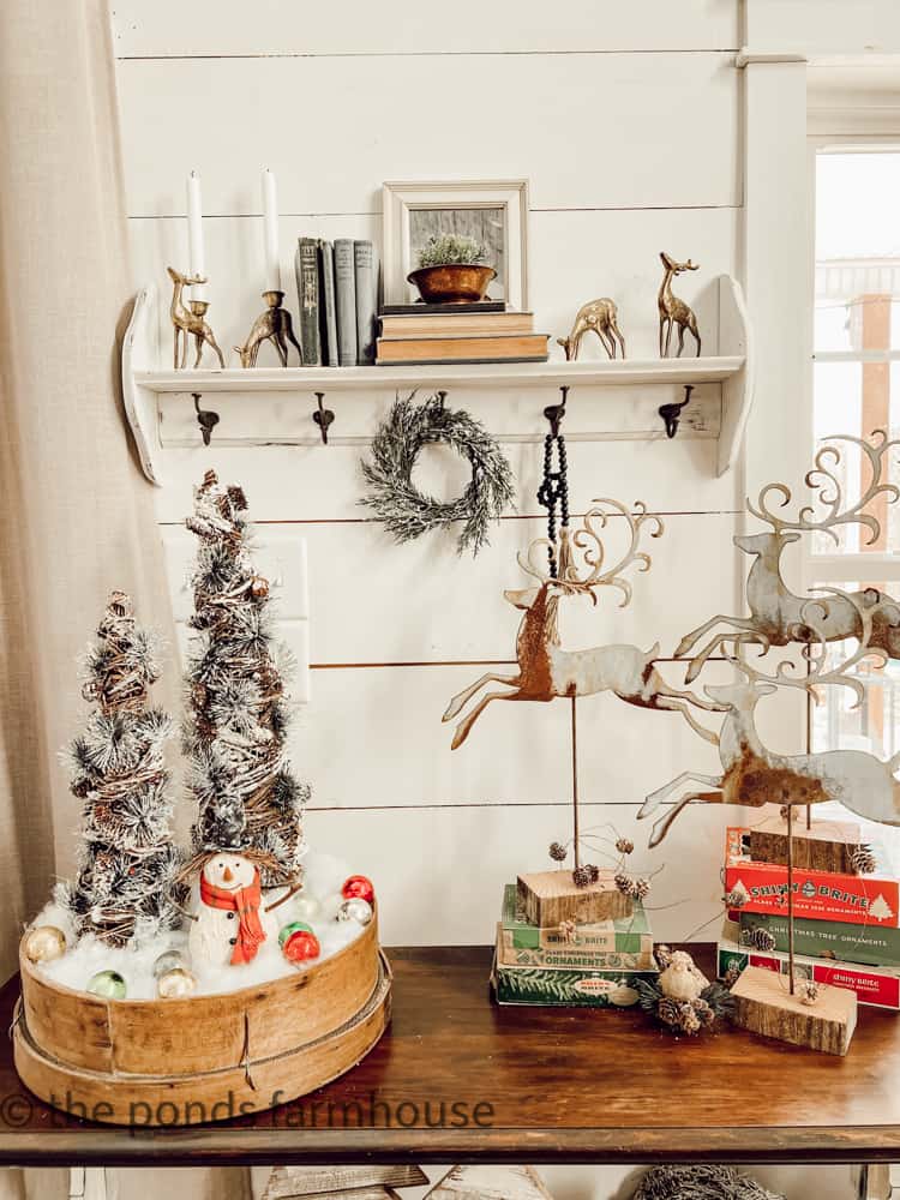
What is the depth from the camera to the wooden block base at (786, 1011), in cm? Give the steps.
Edges: (730, 994), (856, 1025)
True size across the view ≈ 15.5 cm
Apparent size = sqrt((856 - 730)^2 + (1025 - 994)^2) = 130 px
Focal length ≈ 960 px
Depth = focal length * true size / apparent size = 960 * 15.5 / 130 = 114.5 cm
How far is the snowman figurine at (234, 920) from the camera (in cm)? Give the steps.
Edges: (236, 854), (216, 972)
True size across the view ≈ 13.1 cm
Apparent size = sqrt((236 - 216)^2 + (972 - 854)^2) = 120 px
Depth = focal length * true size / apparent size = 960 * 13.1 / 120 = 104.8 cm
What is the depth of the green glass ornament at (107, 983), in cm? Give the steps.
Edges: (88, 986), (126, 986)
True size across the view ≈ 4.1 cm
Apparent size = 126 - 88 = 38 px
Depth = focal length * true size / apparent size = 960 * 4.1 / 38 = 103.6 cm
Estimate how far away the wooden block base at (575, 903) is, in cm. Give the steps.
Edges: (521, 909), (631, 899)
True size across the view ≈ 14.3 cm
Apparent size = sqrt((631 - 521)^2 + (909 - 899)^2) = 110 px
Depth = focal length * true size / apparent size = 960 * 14.3 / 110 = 124.8 cm
